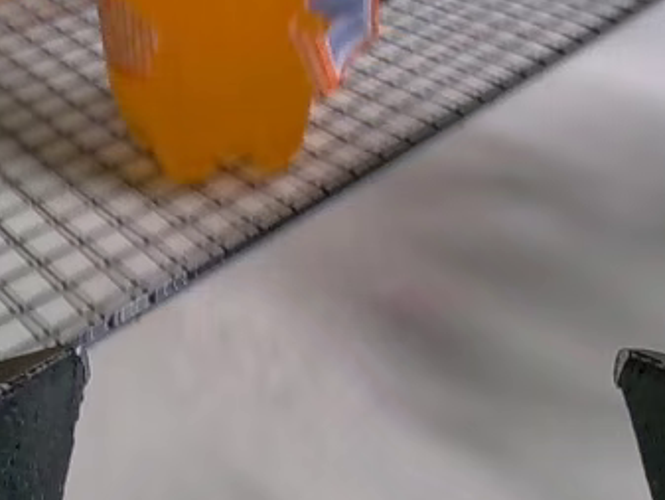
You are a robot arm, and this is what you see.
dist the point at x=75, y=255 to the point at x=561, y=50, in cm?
Roughly 19.6 cm.
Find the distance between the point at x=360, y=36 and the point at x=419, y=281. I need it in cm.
About 7.0 cm apart.
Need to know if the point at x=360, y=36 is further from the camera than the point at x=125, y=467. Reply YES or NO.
YES
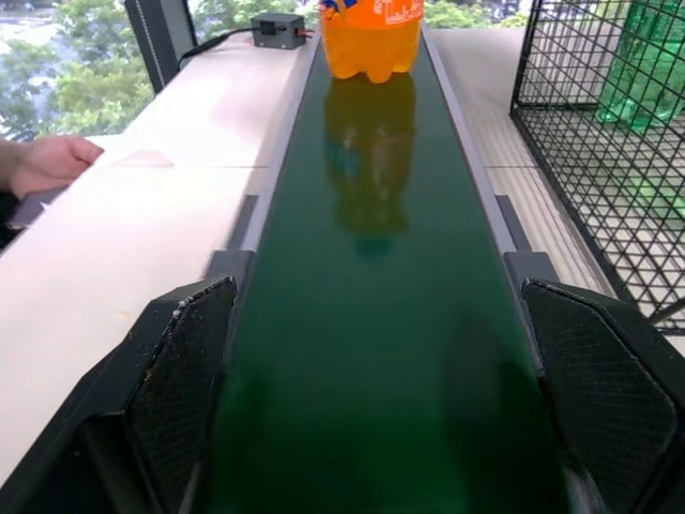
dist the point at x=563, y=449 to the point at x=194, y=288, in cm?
Roughly 8.4 cm.
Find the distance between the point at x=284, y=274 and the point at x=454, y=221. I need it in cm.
About 6.6 cm apart.
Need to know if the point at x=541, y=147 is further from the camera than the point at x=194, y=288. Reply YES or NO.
YES
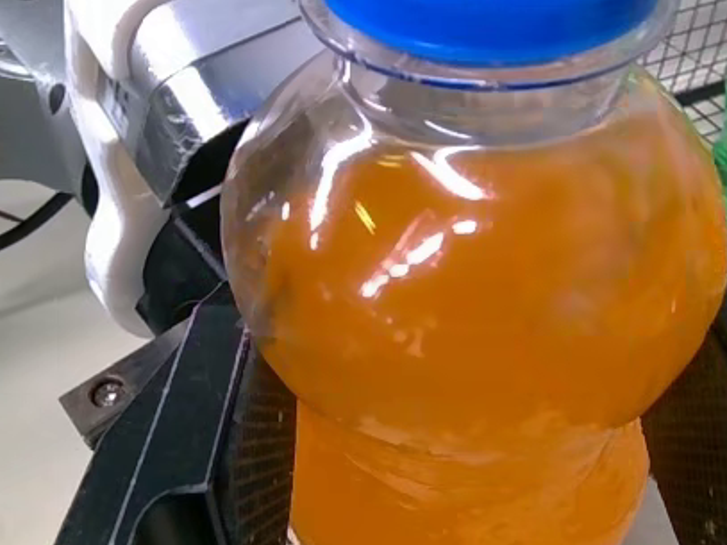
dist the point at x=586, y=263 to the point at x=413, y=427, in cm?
Roughly 2.1 cm.
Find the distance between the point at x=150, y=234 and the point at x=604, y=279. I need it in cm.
About 10.1 cm apart.
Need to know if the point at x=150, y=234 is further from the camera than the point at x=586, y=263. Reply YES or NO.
YES
